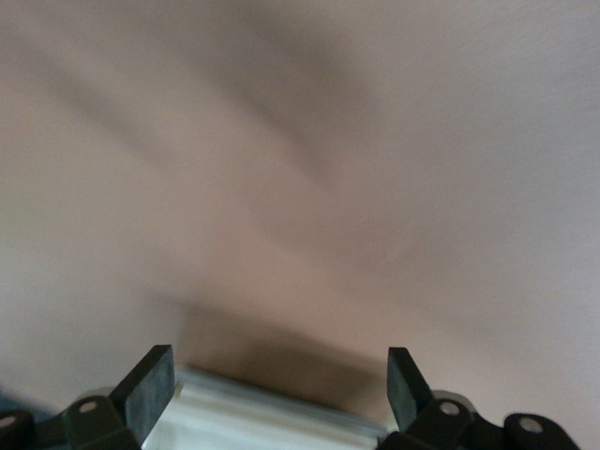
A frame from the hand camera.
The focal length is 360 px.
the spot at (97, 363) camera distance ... 472mm
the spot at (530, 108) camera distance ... 169mm
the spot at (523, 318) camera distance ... 270mm
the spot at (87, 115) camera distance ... 212mm
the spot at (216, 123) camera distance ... 202mm
